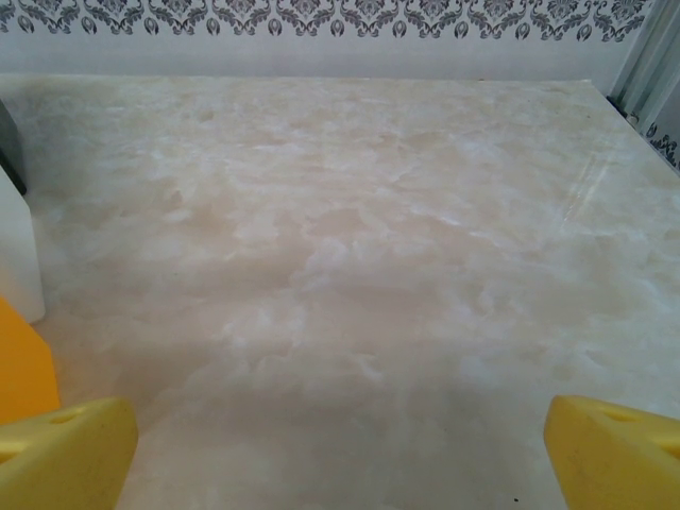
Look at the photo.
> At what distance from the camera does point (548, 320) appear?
0.219 meters
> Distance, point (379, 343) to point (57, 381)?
0.151 meters
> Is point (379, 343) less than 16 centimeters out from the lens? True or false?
false
